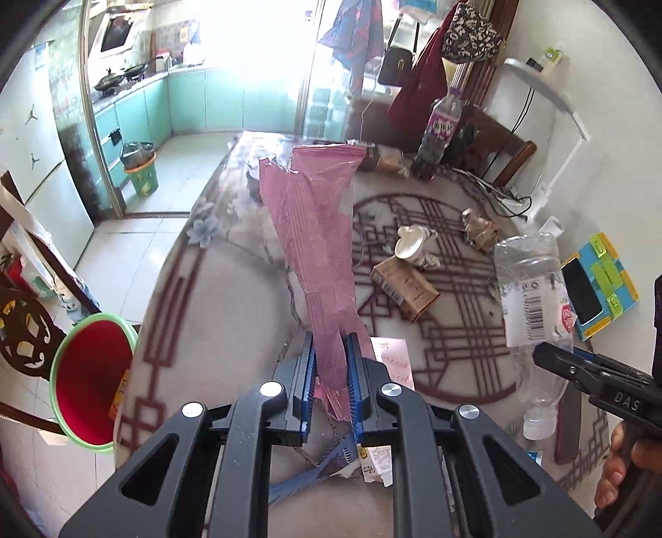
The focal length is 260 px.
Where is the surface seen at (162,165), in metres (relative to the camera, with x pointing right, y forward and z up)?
(-1.471, 1.689, 0.983)

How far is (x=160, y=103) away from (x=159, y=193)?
3.783 ft

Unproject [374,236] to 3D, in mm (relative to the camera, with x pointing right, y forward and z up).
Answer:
(70, 406, 68)

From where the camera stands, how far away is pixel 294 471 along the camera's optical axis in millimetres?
195

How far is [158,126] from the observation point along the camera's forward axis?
5.607 feet

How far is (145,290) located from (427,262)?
4.203ft

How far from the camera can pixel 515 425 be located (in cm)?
24.3

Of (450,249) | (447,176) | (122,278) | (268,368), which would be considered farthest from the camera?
(122,278)

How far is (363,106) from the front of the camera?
921mm

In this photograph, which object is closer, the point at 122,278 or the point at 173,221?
the point at 122,278

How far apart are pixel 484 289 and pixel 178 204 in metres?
1.733

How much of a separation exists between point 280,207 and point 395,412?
0.103 meters

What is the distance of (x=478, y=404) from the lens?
261mm

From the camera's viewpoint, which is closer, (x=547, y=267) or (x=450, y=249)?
(x=547, y=267)

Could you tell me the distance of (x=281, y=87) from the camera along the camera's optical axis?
1855 millimetres

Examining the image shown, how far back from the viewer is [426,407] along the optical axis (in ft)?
0.223

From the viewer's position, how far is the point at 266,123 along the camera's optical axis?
85.51 inches

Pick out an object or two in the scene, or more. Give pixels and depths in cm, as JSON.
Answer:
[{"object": "white-and-pink snack packet", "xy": [391, 358], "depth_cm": 25.0}]
